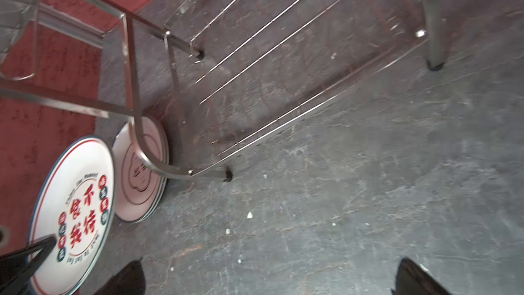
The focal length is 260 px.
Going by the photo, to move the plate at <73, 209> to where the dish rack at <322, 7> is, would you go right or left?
Right
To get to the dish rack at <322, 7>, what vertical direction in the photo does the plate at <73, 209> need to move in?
Up
